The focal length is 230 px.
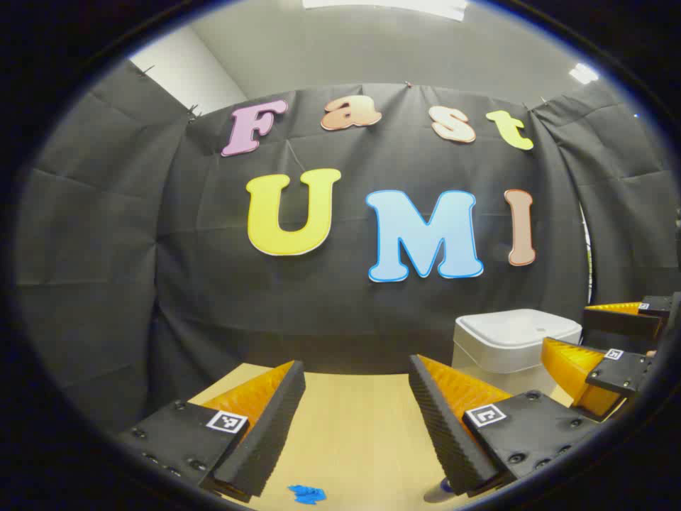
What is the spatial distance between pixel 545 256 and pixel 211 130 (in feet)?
5.83

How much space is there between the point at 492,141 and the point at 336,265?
3.339 feet

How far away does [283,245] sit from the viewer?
788mm

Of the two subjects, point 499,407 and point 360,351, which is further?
point 360,351

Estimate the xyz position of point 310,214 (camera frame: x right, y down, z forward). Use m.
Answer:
(-0.108, -0.166, 0.793)

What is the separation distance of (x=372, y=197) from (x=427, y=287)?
16.21 inches

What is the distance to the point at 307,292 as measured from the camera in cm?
77.7

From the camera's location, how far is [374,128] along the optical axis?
81.4 cm

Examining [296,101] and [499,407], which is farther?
[296,101]

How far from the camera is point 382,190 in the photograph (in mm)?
791

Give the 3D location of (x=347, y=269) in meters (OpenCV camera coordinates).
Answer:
(0.025, 0.054, 0.777)

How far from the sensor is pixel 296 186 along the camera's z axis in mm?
809

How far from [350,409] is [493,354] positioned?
1.511ft

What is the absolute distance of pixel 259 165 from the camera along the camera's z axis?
32.37 inches

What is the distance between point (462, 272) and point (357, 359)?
1.742 ft

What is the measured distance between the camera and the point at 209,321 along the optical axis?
784 millimetres

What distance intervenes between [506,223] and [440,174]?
0.36 m

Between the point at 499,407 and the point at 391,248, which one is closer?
the point at 499,407

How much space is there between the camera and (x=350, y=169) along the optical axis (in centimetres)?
80.4

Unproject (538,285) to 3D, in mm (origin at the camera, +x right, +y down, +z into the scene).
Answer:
(894, 146, 729)

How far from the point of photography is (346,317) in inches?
30.16
